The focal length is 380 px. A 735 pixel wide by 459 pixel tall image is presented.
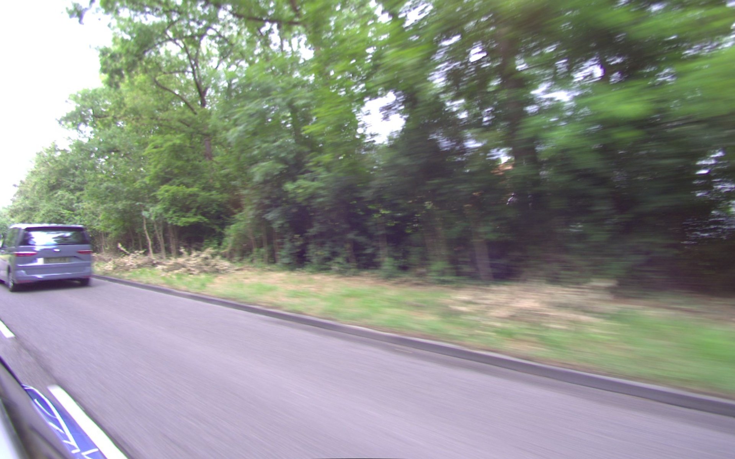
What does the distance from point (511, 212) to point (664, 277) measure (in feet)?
8.21

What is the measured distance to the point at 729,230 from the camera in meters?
6.97

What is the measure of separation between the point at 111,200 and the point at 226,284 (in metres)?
12.6

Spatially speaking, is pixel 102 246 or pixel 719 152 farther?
pixel 102 246

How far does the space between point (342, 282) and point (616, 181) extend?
6252mm

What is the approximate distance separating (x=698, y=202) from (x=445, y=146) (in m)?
4.00

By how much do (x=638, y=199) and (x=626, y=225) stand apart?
1.58 feet

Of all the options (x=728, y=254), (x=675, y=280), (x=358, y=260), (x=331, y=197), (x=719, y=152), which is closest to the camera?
(x=719, y=152)

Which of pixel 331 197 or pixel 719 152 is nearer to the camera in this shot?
pixel 719 152

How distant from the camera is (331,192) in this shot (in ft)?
35.7

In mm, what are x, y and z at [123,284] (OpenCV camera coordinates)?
(-7424, 1700, 11919)

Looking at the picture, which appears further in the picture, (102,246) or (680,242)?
(102,246)

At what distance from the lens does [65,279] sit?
977 centimetres

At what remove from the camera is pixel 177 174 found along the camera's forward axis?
58.8 ft

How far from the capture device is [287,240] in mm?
14765

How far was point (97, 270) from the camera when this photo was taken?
1037 cm

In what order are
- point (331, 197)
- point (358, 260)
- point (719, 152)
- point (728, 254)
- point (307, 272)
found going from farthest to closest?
point (358, 260), point (307, 272), point (331, 197), point (728, 254), point (719, 152)

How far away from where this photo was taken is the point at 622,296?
610 centimetres

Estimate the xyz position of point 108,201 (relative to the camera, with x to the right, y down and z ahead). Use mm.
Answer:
(-14649, -1479, 22082)

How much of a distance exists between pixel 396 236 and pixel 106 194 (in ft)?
48.8

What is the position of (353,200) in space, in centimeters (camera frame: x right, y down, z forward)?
(-26, -85, 1193)

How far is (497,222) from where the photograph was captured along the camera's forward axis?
8.06m

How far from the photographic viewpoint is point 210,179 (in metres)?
20.4
